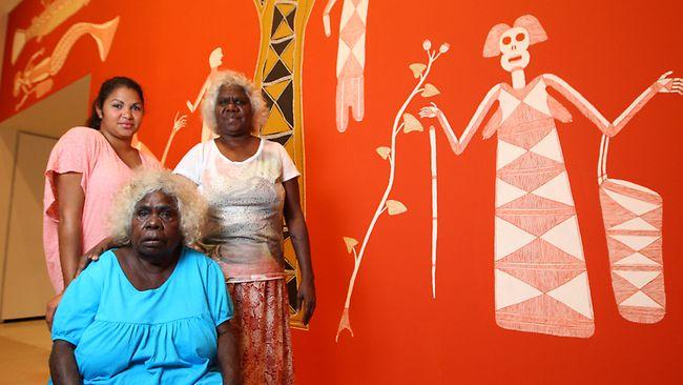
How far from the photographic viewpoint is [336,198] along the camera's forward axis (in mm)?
1974

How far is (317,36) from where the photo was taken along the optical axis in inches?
84.4

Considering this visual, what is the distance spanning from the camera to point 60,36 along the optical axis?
4.36 meters

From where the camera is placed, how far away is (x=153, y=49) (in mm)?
3201

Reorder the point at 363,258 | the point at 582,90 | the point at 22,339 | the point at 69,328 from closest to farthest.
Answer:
the point at 69,328 → the point at 582,90 → the point at 363,258 → the point at 22,339

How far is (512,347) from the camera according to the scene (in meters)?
1.45

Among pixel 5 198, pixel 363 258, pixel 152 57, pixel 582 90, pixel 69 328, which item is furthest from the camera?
pixel 5 198

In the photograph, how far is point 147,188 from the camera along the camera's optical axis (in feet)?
4.00

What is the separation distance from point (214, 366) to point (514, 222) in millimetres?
954

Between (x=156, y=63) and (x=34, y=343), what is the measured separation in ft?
8.78

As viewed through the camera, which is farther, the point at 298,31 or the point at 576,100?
the point at 298,31

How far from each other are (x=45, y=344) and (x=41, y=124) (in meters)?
2.44

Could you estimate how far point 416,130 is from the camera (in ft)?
5.72

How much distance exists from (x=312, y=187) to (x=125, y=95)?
81 cm

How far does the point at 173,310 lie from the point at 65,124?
193 inches

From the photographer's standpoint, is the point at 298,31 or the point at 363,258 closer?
the point at 363,258

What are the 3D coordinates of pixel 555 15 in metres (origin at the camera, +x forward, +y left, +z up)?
(1.46, -0.65, 0.54)

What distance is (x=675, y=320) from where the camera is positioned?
119 centimetres

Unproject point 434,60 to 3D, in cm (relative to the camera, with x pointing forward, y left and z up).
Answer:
(172, -33, 47)

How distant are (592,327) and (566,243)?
0.77ft

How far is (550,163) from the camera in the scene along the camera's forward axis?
1.43 meters

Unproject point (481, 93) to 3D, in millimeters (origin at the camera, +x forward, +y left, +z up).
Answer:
(1589, -462, 327)

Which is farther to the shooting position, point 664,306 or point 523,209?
point 523,209
